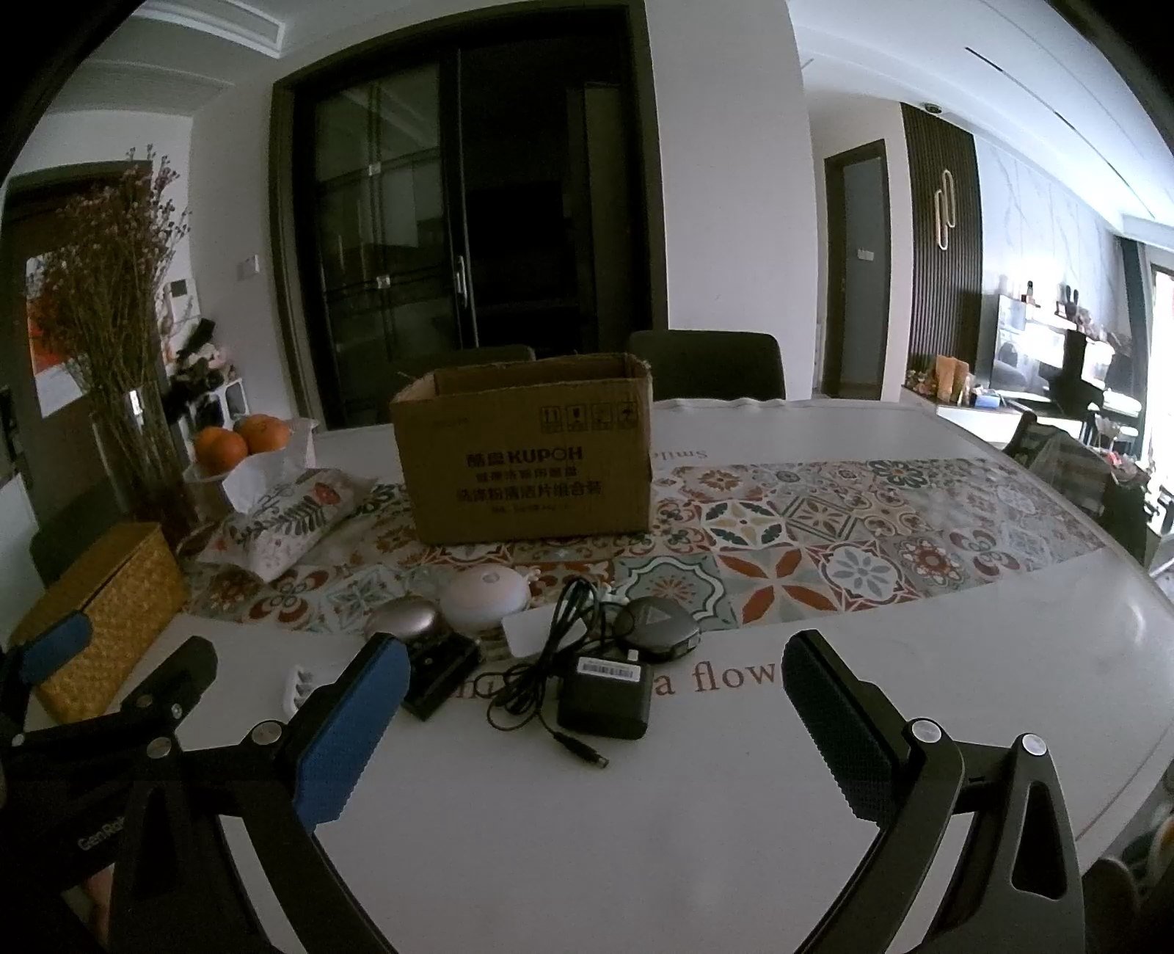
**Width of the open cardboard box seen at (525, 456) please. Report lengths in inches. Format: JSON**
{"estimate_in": 8.8}

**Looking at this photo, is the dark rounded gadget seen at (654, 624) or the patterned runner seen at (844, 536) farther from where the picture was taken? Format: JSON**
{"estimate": "patterned runner"}

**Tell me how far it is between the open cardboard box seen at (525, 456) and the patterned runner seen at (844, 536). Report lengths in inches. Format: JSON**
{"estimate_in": 12.6}

